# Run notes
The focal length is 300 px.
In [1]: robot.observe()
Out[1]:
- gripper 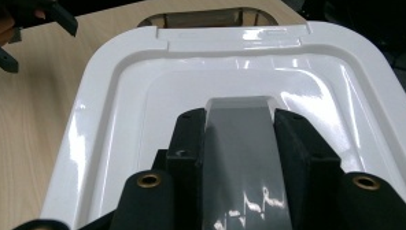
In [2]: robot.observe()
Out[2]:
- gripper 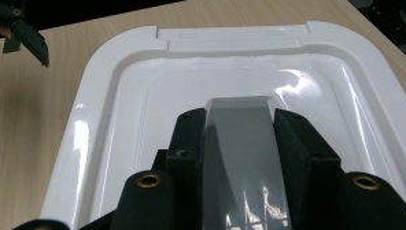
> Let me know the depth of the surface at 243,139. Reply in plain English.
I'd estimate 9 centimeters.
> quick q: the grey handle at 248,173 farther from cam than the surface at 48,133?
no
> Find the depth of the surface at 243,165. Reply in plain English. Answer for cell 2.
I'd estimate 9 centimeters.
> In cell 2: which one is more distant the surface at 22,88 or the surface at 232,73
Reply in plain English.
The surface at 22,88, I'd say.
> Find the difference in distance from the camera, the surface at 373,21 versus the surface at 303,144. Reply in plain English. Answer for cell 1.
Something like 147 centimeters.
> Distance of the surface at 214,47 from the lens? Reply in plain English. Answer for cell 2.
17 centimeters from the camera.
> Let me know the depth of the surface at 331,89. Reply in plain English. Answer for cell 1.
Close to 16 centimeters.
